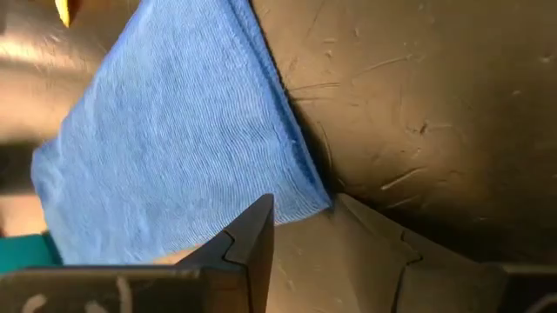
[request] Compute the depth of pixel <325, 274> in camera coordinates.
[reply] About 0.108 metres
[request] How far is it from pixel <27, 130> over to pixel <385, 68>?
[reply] About 0.344 metres
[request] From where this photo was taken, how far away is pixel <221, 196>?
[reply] About 0.131 metres
